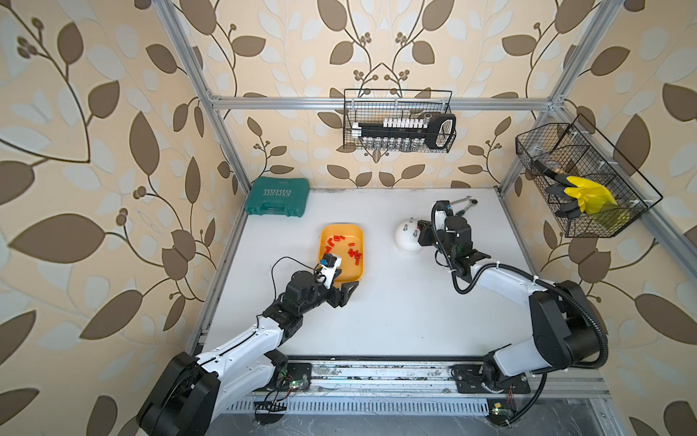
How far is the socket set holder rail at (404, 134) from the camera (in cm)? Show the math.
Physical span ≈ 10.8 cm
Edges: (403, 118), (405, 150)
Span in pixels = √((405 − 403)² + (150 − 118)²) = 32 px
Focal length ≈ 270 px
Distance = focal length × physical span ÷ span in pixels = 270 × 10.8 ÷ 32 = 91.1 cm
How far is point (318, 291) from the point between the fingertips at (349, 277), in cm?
13.2
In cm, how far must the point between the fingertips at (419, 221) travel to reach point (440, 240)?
14.5
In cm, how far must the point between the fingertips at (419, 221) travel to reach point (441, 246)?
16.4
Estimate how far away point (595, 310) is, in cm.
78.5
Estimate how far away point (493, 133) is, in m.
1.04
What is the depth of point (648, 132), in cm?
64.0
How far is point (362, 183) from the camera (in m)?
1.25
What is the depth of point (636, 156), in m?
0.66
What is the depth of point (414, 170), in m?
1.19
